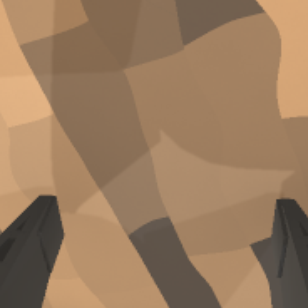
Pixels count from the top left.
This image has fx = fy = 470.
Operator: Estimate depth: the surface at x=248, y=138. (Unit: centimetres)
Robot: 12.3 cm
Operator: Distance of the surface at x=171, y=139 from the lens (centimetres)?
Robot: 12.6 cm
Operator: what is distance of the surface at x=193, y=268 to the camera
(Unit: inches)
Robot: 5.9 in
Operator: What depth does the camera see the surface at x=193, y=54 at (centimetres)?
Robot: 11.3 cm
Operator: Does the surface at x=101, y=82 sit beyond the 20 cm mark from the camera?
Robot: no
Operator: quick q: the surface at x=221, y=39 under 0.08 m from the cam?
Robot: no
